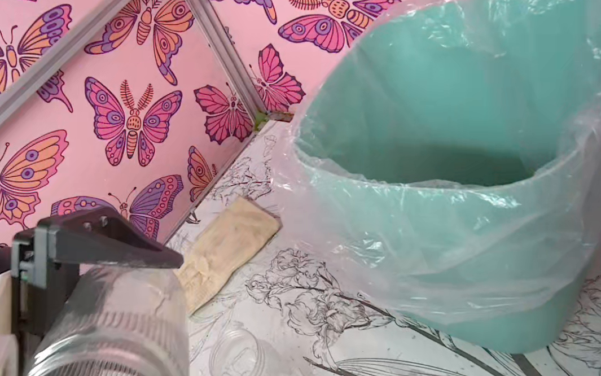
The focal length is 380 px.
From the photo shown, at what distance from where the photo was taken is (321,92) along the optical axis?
400mm

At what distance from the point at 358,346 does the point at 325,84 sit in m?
0.298

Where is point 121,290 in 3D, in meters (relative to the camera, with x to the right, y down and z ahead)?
(-0.102, 0.055, 0.199)

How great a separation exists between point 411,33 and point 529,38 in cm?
9.4

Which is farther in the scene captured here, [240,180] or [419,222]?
[240,180]

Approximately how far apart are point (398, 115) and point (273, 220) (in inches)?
11.14

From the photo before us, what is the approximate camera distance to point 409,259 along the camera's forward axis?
31.0 cm

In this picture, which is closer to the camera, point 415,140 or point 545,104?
point 545,104

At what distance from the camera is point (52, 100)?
0.610 metres

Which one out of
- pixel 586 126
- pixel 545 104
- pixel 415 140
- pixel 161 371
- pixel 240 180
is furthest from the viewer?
pixel 240 180

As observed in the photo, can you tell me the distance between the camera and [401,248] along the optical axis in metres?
0.306

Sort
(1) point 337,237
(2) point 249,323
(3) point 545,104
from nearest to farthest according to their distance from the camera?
(1) point 337,237
(3) point 545,104
(2) point 249,323

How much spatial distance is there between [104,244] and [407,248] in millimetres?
213

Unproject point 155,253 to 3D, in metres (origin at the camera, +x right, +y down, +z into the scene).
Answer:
(-0.091, 0.038, 0.225)

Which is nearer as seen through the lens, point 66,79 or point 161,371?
point 161,371

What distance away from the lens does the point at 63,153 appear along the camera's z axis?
641 millimetres

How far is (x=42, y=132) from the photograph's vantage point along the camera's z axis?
0.606 meters

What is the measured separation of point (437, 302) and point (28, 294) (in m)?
0.319

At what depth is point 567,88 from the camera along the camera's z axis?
0.393m

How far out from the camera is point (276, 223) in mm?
676

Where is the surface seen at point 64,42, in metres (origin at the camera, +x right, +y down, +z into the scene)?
(-0.405, -0.238, 0.589)

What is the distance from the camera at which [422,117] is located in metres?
0.492

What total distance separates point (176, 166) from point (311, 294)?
1.447 feet
